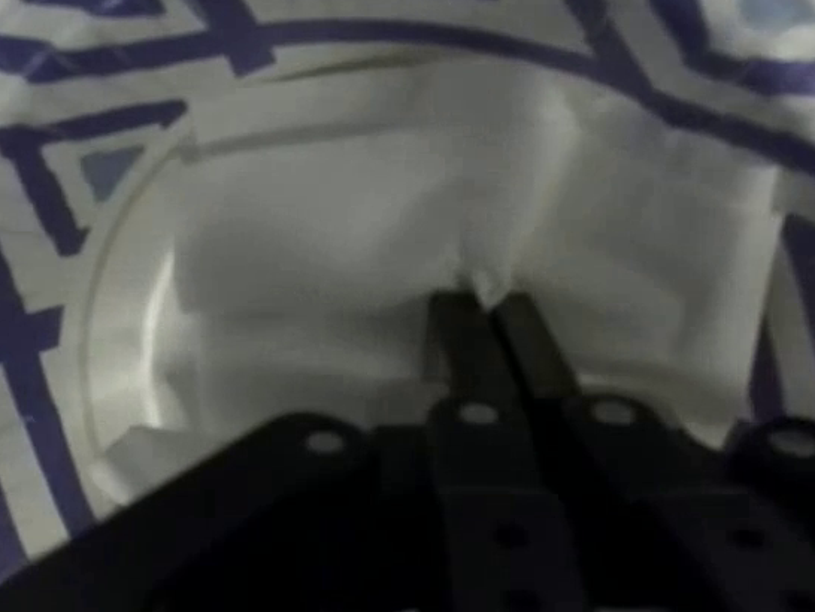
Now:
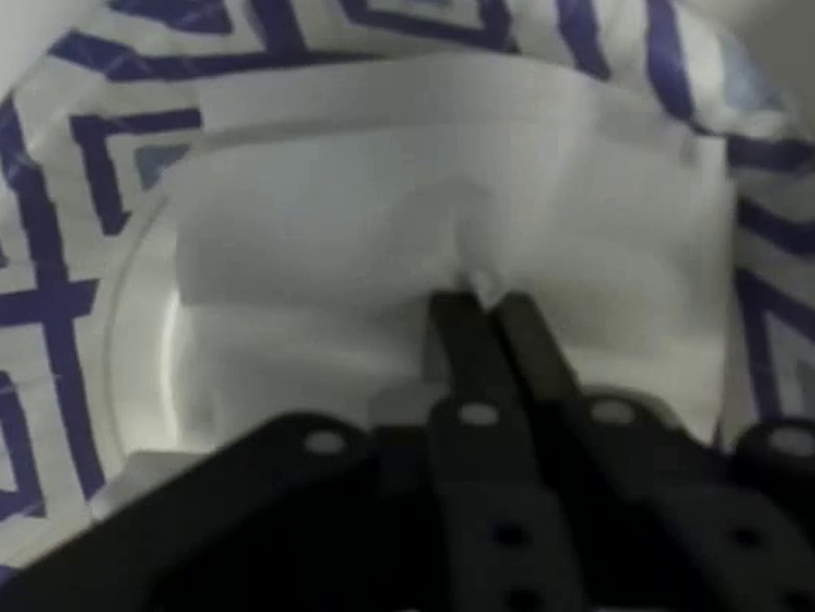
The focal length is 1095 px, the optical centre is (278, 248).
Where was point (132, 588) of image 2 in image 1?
on the gripper
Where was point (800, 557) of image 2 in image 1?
on the gripper
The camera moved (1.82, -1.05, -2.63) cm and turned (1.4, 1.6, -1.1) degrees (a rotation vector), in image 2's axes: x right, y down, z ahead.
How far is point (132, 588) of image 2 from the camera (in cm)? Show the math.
Match in image 1: it moves with the camera, so can't triangulate
Depth ~ 9.6 cm
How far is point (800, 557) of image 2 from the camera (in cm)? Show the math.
Match in image 1: it moves with the camera, so can't triangulate
Depth ~ 9.5 cm
